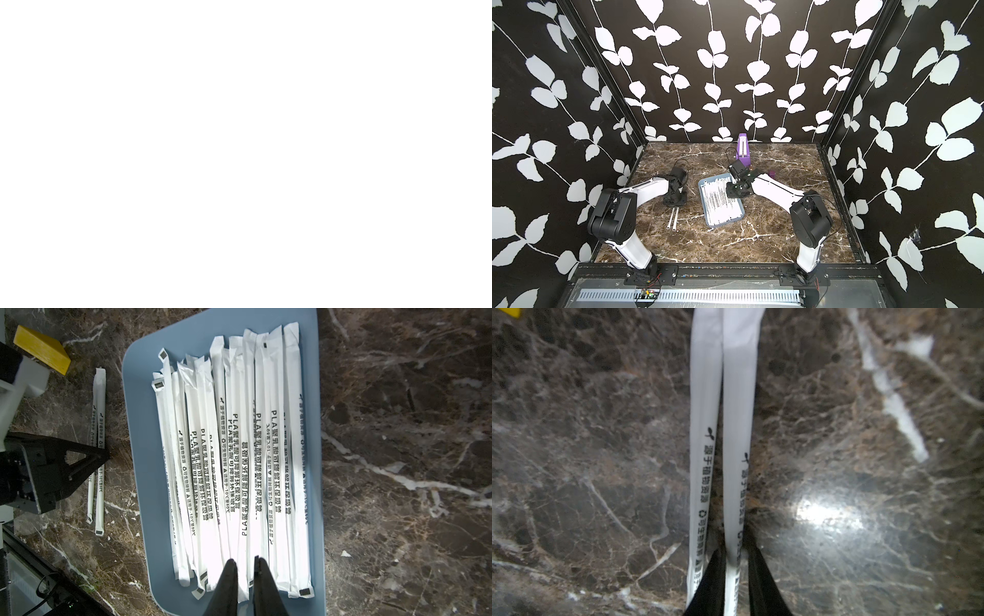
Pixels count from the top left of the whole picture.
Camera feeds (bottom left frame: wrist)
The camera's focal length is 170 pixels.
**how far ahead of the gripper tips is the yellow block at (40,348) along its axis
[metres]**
0.231 m

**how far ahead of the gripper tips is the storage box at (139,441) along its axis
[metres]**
0.116 m

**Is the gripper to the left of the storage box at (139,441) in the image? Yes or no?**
no

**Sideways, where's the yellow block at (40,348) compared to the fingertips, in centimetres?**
left: 29.9 cm

